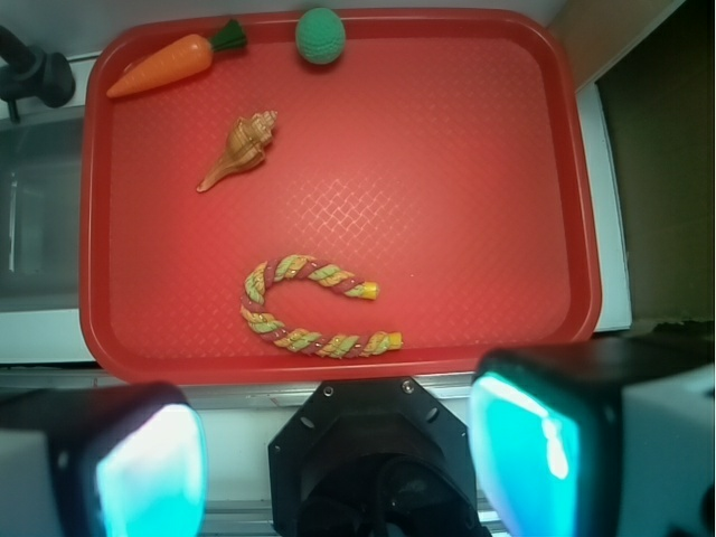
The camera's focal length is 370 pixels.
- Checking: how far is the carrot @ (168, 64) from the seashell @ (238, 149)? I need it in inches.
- 3.8 inches
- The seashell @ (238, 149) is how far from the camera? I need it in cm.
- 26.7 centimetres
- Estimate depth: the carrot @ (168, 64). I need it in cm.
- 27.9 centimetres
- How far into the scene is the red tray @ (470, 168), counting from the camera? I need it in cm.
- 29.3 centimetres
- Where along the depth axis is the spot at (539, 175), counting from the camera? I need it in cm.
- 29.4 centimetres
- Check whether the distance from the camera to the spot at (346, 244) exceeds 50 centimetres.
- no
